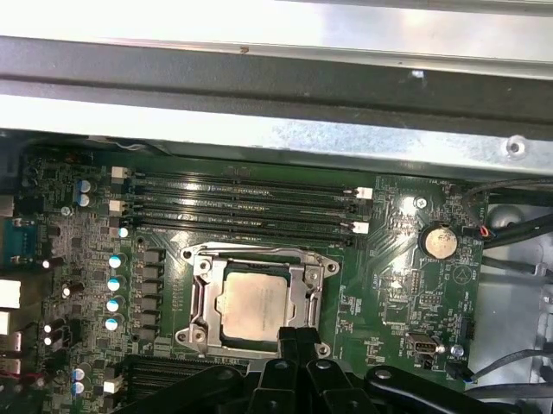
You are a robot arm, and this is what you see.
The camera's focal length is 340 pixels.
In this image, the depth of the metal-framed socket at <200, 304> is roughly 22.4 cm.
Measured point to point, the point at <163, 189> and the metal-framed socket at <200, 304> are 7.9 cm apart.
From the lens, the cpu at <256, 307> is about 22.0 cm away.
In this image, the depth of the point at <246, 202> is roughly 22.2 cm.
